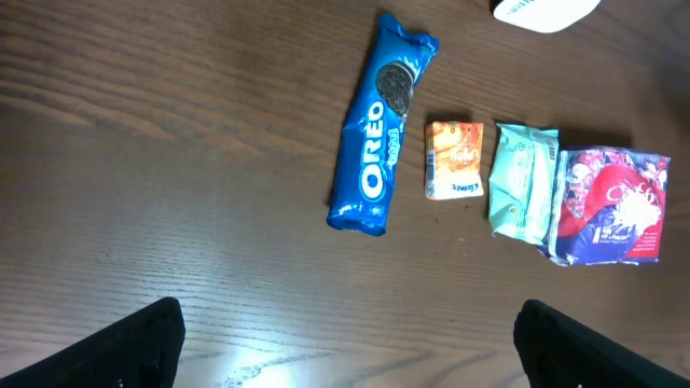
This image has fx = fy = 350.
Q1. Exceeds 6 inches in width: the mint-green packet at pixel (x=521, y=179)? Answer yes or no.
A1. No

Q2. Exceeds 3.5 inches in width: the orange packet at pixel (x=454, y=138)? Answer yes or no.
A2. No

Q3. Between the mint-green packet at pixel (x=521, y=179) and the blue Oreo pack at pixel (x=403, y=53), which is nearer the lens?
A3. The blue Oreo pack

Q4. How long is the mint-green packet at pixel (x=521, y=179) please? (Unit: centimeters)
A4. 11.6 centimeters

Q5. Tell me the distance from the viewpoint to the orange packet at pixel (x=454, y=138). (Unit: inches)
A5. 13.0 inches

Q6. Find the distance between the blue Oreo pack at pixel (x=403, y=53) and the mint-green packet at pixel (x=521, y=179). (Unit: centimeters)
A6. 17.7 centimeters

